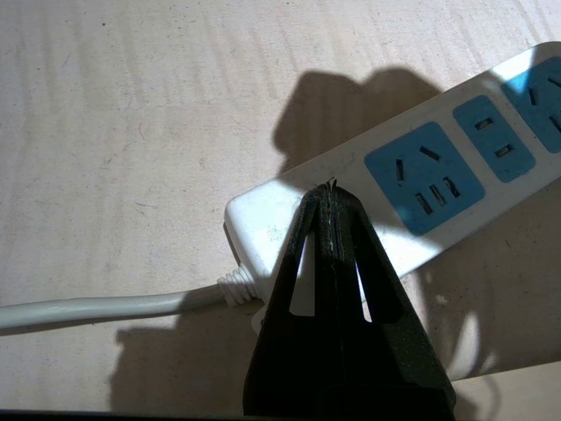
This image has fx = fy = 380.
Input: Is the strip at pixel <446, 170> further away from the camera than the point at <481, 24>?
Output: no
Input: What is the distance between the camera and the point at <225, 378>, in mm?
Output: The camera is 146 mm from the point at <225, 378>.
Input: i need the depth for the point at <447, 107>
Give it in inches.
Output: 5.5 in from the camera.
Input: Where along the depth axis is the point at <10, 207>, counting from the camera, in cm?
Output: I'd estimate 14.4 cm.
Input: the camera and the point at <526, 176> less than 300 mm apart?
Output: yes
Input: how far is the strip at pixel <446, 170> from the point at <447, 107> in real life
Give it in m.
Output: My estimate is 0.025 m.
